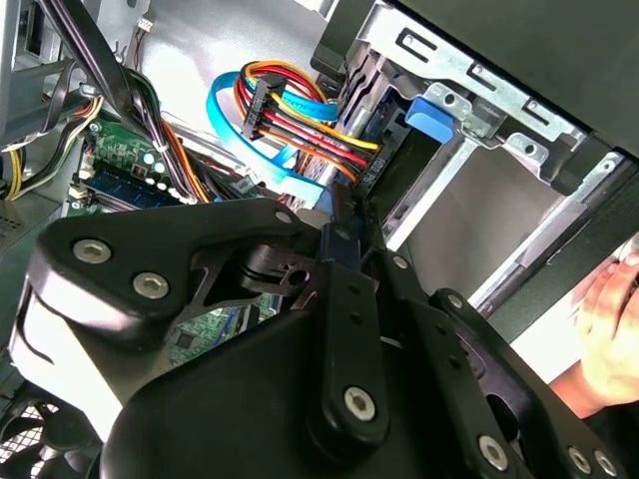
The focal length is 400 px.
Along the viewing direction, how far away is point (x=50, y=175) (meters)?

I'd say 0.301 m.

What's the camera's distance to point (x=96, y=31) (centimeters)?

About 15.8 cm from the camera.

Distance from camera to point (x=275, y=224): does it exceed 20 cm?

No.

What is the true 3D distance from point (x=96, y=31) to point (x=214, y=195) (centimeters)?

My estimate is 11.6 cm.

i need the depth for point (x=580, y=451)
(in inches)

That's 3.2 in.

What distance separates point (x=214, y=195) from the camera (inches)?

That's 10.1 in.

